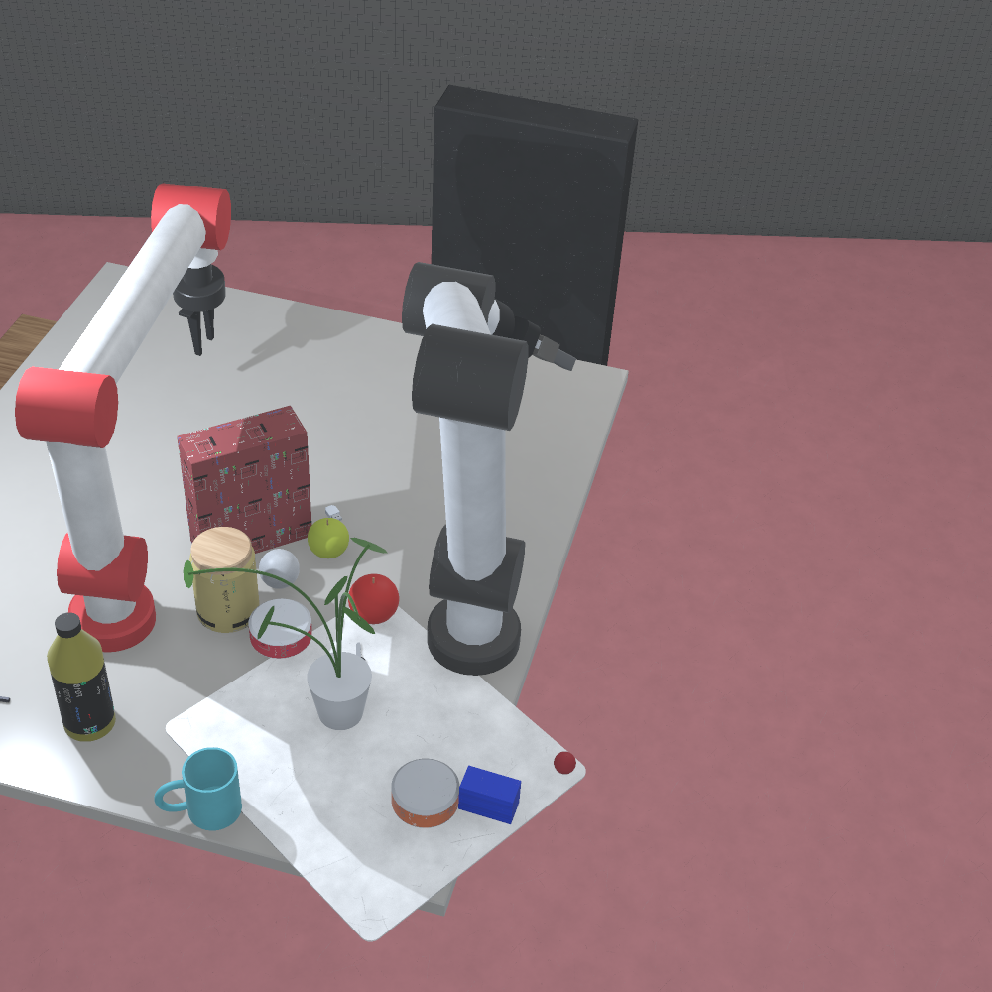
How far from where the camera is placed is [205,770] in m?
1.83

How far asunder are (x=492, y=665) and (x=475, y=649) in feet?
0.10

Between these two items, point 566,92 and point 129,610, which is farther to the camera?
point 566,92

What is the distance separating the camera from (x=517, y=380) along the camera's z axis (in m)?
1.60

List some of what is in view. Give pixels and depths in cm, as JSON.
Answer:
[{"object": "bottle", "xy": [80, 681], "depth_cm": 182.7}, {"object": "ball", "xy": [564, 762], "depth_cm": 188.3}]

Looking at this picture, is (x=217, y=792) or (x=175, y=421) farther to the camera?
(x=175, y=421)

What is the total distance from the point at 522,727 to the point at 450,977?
0.81 metres

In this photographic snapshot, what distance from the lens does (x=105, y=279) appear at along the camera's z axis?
2632 mm

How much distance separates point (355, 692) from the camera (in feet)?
6.19

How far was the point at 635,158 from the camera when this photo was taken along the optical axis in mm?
4091

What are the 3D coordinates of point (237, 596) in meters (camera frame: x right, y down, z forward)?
(-0.348, 0.135, 2.002)

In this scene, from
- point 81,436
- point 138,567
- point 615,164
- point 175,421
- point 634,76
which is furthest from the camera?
point 634,76

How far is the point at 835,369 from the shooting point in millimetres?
3838

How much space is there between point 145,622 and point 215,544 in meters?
0.15

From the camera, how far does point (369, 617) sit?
2036mm

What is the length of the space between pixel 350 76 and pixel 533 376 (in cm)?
173.6

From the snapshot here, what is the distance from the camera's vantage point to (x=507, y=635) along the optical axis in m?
2.02

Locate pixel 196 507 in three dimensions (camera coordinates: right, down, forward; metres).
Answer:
(-0.412, 0.016, 2.050)
